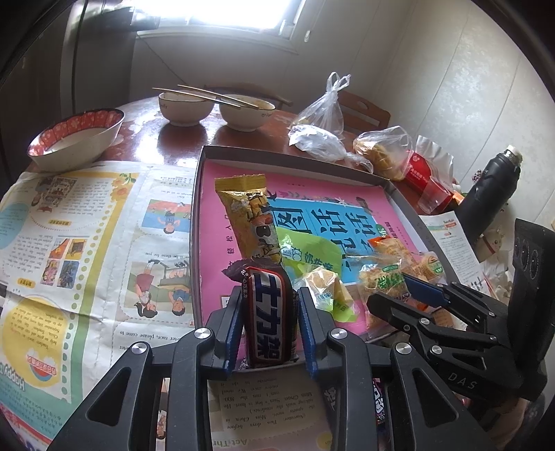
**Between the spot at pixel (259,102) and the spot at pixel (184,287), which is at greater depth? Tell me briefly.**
The farther one is the spot at pixel (259,102).

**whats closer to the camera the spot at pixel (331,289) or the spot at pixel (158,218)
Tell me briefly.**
the spot at pixel (331,289)

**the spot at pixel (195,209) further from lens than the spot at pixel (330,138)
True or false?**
False.

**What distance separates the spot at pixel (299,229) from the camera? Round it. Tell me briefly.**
The camera is 8 inches from the spot at pixel (299,229).

